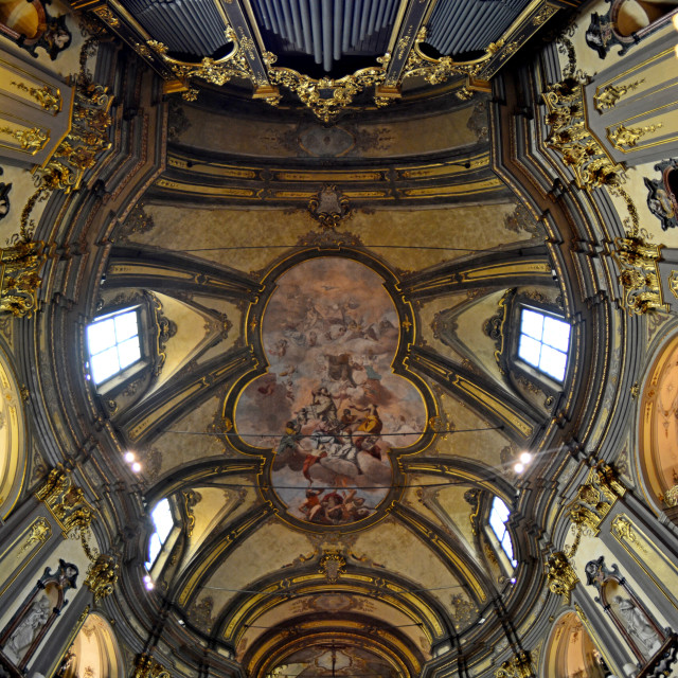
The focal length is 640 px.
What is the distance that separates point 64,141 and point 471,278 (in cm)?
992

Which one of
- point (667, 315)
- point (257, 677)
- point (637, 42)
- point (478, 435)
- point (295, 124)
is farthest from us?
point (257, 677)

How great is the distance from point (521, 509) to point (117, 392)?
10.2m

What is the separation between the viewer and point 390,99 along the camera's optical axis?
12.0 meters

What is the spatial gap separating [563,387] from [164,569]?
1214 centimetres

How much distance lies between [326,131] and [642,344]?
26.8 ft

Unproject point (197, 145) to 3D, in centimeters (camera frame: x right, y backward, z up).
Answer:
(-310, -1403, 424)

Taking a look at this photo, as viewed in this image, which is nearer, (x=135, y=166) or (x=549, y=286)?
(x=135, y=166)

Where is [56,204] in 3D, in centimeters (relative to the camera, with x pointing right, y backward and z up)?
(-466, -1055, 221)

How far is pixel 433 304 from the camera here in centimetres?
1711

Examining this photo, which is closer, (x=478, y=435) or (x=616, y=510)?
(x=616, y=510)

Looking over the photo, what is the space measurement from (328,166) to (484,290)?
4977mm

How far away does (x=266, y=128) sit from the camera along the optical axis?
47.8ft

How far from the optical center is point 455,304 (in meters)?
16.8

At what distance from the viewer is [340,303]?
58.5 feet

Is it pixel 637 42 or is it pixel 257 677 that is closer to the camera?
pixel 637 42

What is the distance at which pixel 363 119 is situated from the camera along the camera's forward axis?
1444 cm

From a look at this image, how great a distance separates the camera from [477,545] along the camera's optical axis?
63.7 ft

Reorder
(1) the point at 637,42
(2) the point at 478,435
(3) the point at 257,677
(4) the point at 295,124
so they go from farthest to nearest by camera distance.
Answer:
1. (3) the point at 257,677
2. (2) the point at 478,435
3. (4) the point at 295,124
4. (1) the point at 637,42

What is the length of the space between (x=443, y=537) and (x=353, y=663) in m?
7.65

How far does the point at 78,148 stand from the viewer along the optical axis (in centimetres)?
1020

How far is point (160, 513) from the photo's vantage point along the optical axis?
18.7 metres

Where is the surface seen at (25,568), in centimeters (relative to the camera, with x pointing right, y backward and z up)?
(-545, -1113, -399)
